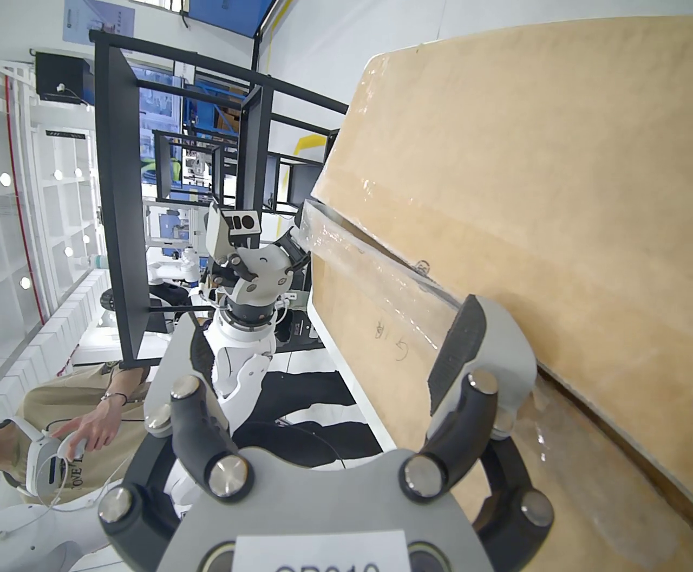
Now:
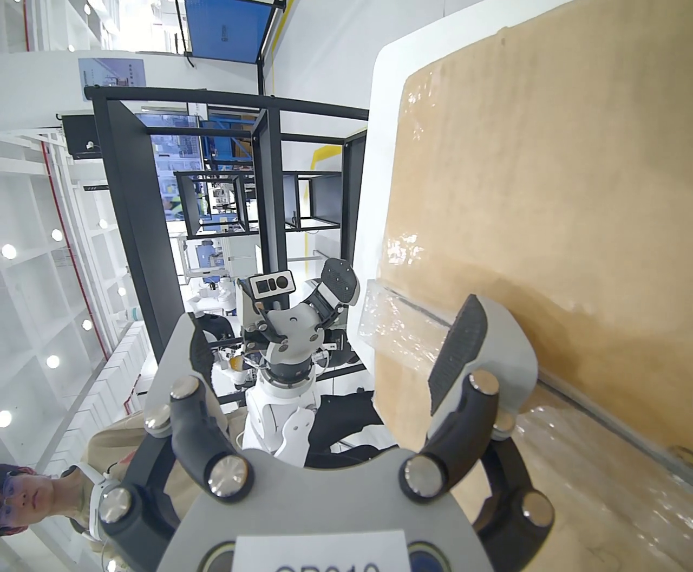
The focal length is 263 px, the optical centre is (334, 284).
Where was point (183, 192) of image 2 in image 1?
[159, 153]
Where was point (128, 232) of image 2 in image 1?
[107, 178]
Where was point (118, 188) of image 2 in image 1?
[104, 134]
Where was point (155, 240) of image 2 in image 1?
[130, 193]
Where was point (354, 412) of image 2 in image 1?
[305, 389]
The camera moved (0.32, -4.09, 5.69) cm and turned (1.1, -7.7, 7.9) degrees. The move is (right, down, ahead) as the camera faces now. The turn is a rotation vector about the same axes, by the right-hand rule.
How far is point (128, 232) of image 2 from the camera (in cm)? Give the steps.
Same point in image 1: (107, 178)
Lens distortion: too large to triangulate
Depth ≈ 53.6 cm
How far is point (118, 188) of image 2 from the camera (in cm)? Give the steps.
Same point in image 1: (104, 134)
Lens distortion: too large to triangulate
Depth ≈ 51.3 cm
